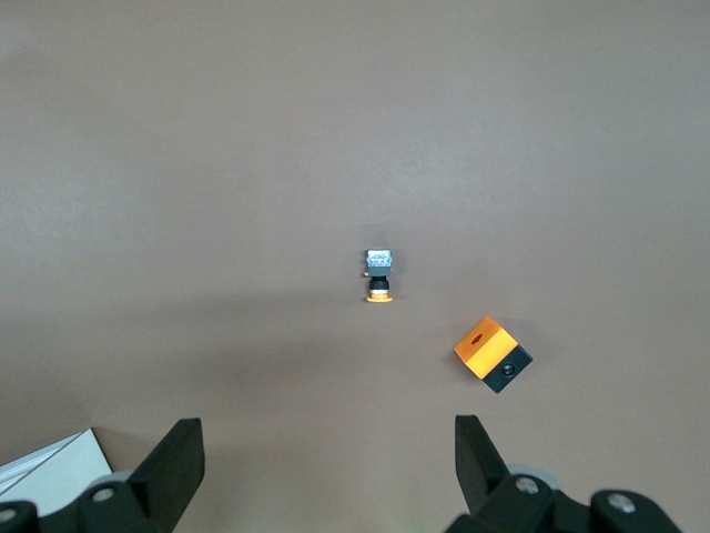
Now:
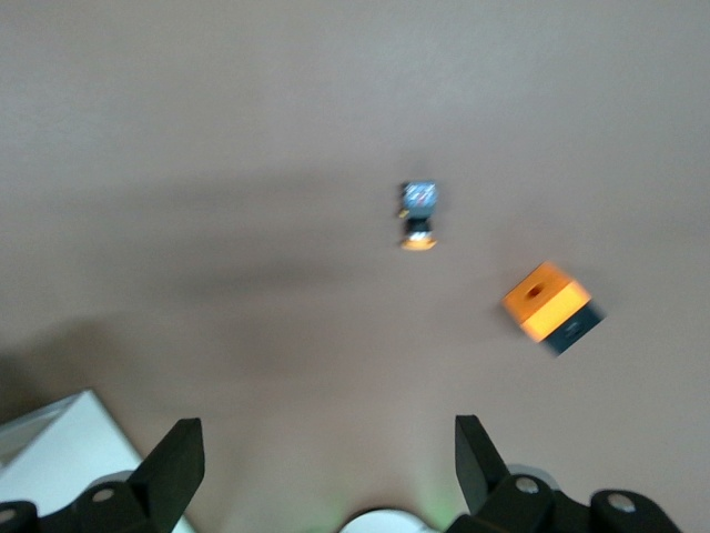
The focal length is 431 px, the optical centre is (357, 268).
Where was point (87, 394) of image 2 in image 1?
[86, 433]
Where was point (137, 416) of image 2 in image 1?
[129, 458]
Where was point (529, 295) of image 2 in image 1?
[473, 343]
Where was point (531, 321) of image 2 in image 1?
[473, 361]
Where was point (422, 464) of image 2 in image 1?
[390, 512]
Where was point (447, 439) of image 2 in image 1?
[413, 485]
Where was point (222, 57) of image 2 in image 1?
[229, 155]
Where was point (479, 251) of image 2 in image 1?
[431, 306]
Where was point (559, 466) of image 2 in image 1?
hidden
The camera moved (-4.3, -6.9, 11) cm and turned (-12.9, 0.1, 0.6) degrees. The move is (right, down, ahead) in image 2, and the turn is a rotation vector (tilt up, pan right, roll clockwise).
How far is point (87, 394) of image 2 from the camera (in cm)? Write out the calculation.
Same point in image 1: (86, 433)
Lens distortion: small
Corrected for the turn = (86, 433) rotated by (12.9, -0.1, -0.6) degrees = (102, 332)
Shift in y = 332 − 394 = -62 px
Pixels from centre = 332 − 268 = 64 px
Depth = (focal length × move down − pixels from centre × move ahead) ÷ shift = (431 × (-6.9) − 64 × 11) ÷ (-62) = (-2973.9 − 704) ÷ (-62) = -3677.9 ÷ (-62) = 59.3 cm
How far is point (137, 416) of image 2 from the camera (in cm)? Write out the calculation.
Same point in image 1: (129, 458)
Lens distortion: small
Corrected for the turn = (129, 458) rotated by (12.9, -0.1, -0.6) degrees = (145, 353)
Shift in y = 353 − 416 = -63 px
Pixels from centre = 353 − 268 = 85 px
Depth = (focal length × move down − pixels from centre × move ahead) ÷ shift = (431 × (-6.9) − 85 × 11) ÷ (-63) = (-2973.9 − 935) ÷ (-63) = -3908.9 ÷ (-63) = 62.0 cm
